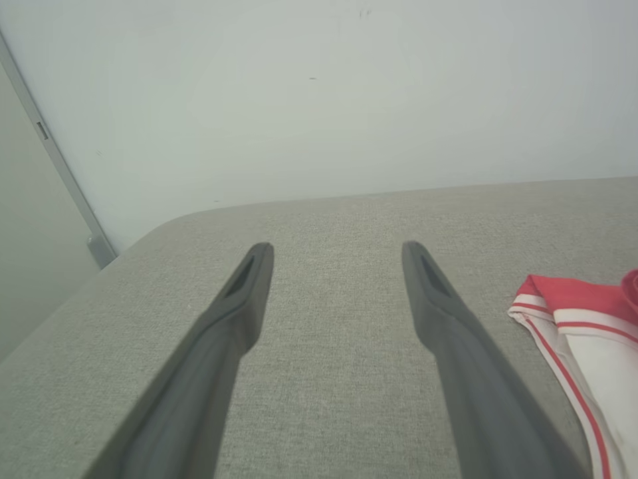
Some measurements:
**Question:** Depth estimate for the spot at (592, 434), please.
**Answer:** Maybe 15.9 centimetres.

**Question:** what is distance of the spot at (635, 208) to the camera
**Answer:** Depth: 31.9 centimetres.

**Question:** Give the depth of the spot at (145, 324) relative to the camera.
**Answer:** Maybe 31.9 centimetres.

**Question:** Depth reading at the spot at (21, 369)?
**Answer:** Somewhere near 31.2 centimetres.

